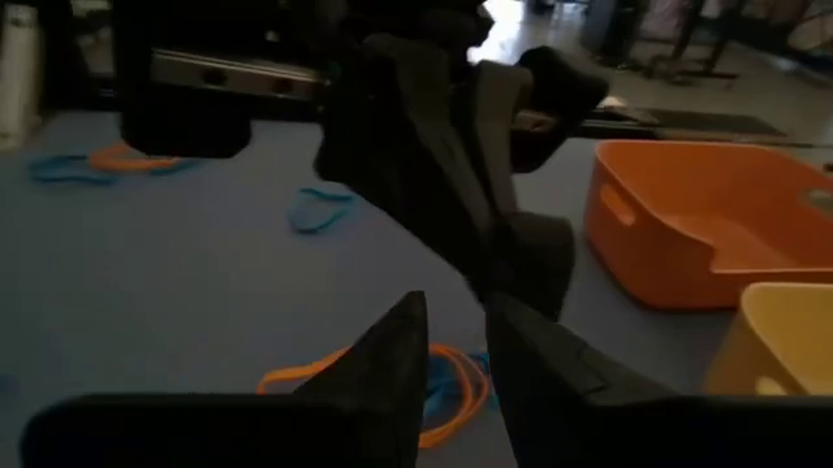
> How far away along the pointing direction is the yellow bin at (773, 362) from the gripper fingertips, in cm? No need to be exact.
That'd be 6 cm.
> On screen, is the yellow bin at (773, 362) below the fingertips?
Yes.
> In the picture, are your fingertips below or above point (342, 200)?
The fingertips appear below point (342, 200) in the picture.
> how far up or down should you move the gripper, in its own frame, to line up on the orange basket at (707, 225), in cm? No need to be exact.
Go 8 cm down.
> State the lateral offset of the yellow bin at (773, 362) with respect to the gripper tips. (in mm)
Estimate: 152 mm to the right.
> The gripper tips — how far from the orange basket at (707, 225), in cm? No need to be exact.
About 41 cm straight-line.
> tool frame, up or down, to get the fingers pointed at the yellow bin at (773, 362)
Go down.
